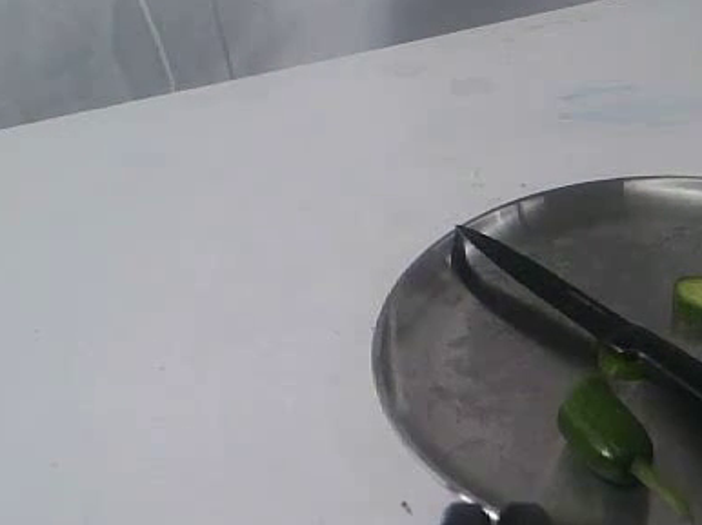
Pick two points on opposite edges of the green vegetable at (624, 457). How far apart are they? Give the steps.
Real span ≈ 2.4 cm
Edges: (601, 476), (651, 436)
Span in pixels = √((651 - 601)² + (476 - 436)²) = 64 px
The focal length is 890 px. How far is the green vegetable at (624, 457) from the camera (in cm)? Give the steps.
Depth = focal length · real span / span in pixels = 890 · 2.4 / 64 = 33.4 cm
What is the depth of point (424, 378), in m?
0.373
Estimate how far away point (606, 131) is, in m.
0.582
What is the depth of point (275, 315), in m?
0.429
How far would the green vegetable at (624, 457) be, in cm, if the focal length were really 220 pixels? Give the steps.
Depth = focal length · real span / span in pixels = 220 · 2.4 / 64 = 8.2 cm
